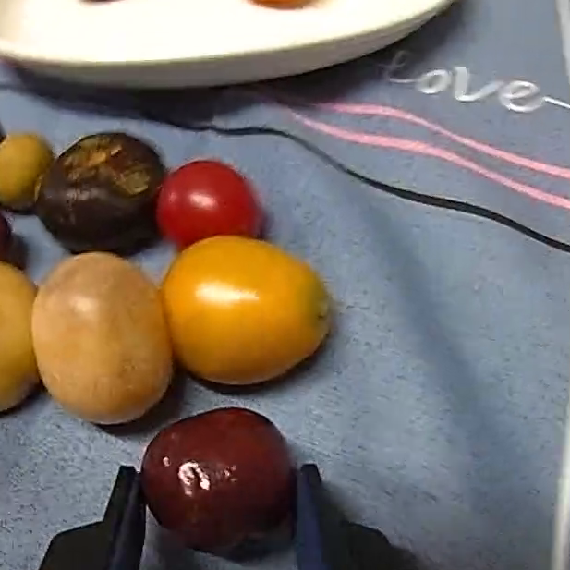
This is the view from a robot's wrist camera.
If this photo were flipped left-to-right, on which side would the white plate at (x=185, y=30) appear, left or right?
right
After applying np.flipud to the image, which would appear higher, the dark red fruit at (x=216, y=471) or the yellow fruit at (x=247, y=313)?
the dark red fruit
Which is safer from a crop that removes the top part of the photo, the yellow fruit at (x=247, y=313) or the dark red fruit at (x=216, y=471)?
the dark red fruit
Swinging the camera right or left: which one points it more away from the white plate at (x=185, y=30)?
right
